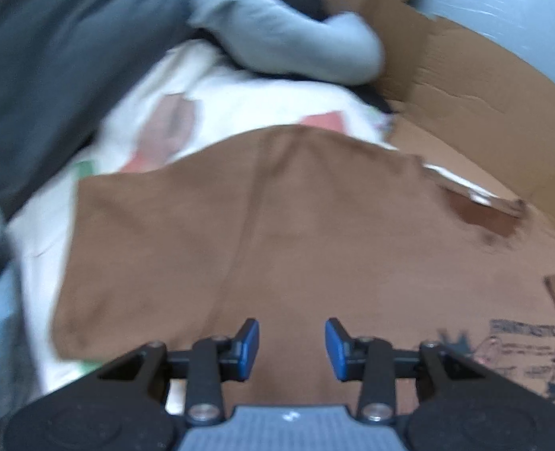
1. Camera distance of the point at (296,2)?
Somewhere near 12.5 in.
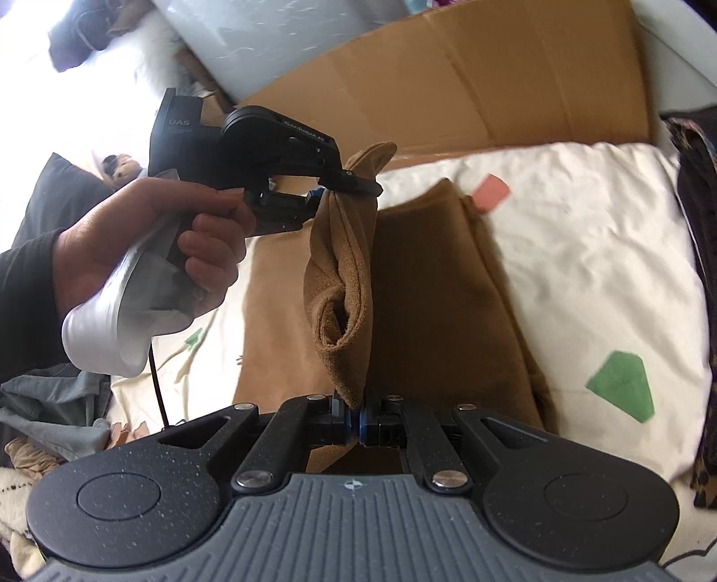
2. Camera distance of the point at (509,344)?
Somewhere near 8.6 in.
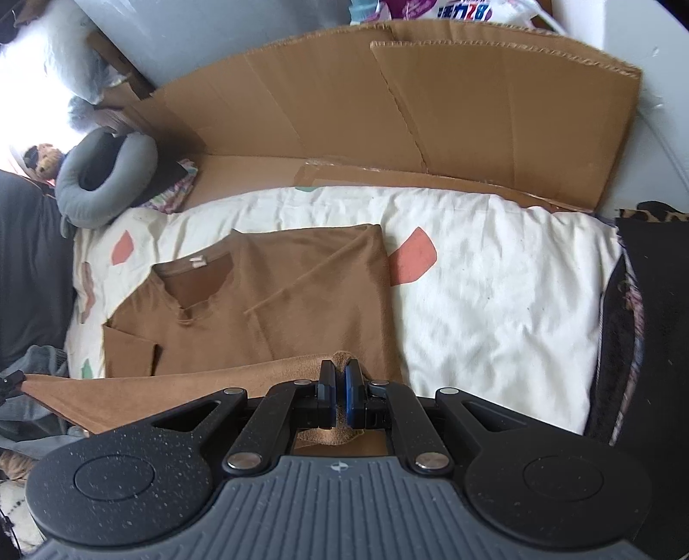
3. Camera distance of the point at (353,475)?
Somewhere near 2.1 in.
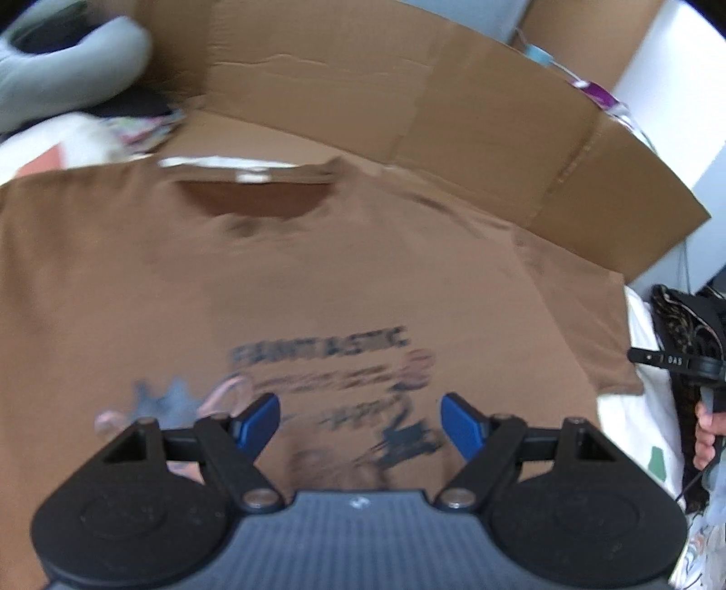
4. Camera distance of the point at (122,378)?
Somewhere near 5.8 in.
